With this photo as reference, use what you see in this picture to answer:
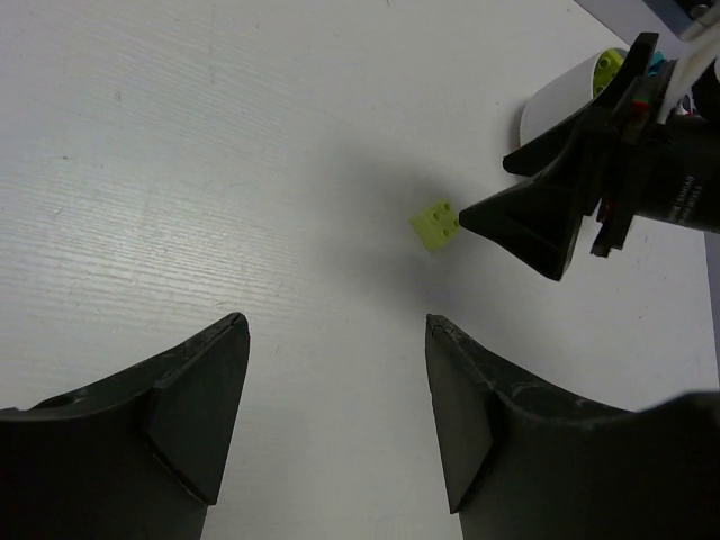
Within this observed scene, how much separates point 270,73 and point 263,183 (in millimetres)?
88

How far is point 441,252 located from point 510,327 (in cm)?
10.3

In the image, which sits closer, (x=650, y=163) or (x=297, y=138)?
(x=650, y=163)

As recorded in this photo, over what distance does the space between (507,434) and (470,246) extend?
0.35 meters

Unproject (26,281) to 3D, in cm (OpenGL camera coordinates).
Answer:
(-17.5, -0.4, -23.5)

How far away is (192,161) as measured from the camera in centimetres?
29.1

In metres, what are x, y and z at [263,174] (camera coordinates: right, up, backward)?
(-0.062, 0.071, -0.314)

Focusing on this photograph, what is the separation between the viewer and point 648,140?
210 millimetres

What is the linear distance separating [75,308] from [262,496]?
0.526 feet

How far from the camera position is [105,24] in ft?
0.91

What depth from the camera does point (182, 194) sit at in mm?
284

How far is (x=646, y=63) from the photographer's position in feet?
0.83

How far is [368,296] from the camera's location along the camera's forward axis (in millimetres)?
342

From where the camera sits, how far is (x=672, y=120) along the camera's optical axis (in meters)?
0.22

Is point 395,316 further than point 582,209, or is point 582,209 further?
point 395,316

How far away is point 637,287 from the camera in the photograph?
1.773 ft

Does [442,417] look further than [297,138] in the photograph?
No

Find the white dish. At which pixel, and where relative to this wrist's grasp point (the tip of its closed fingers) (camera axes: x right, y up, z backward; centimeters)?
[557, 99], offset (19.5, 17.8, -25.4)
